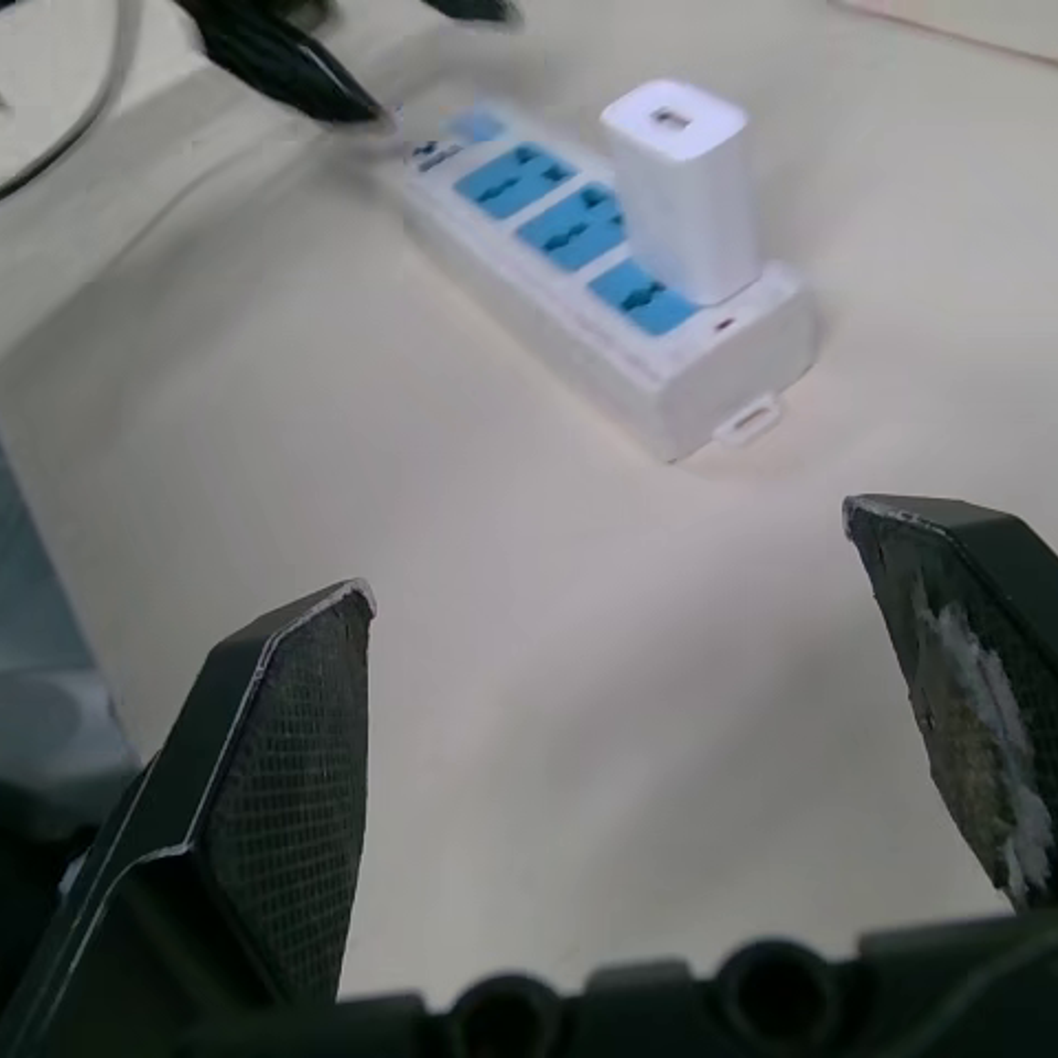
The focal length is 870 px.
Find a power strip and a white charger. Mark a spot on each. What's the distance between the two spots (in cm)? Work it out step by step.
Power strip: at (512, 203), depth ≈ 26.6 cm
White charger: at (673, 133), depth ≈ 19.8 cm
Offset across the image ≈ 3.9 cm
Depth offset = 26.6 - 19.8 = 6.8 cm
Total distance = sqrt(offset across the image^2 + depth offset^2) = sqrt(3.9^2 + 6.8^2) = 7.8 cm
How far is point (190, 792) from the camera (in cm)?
6.3
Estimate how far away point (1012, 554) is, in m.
0.072
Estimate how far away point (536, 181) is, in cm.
27.1
